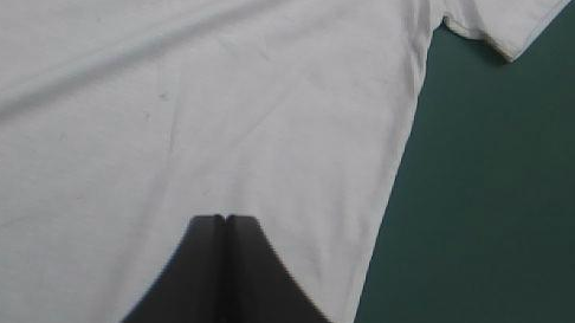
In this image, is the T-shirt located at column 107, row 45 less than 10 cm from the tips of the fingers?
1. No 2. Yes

1

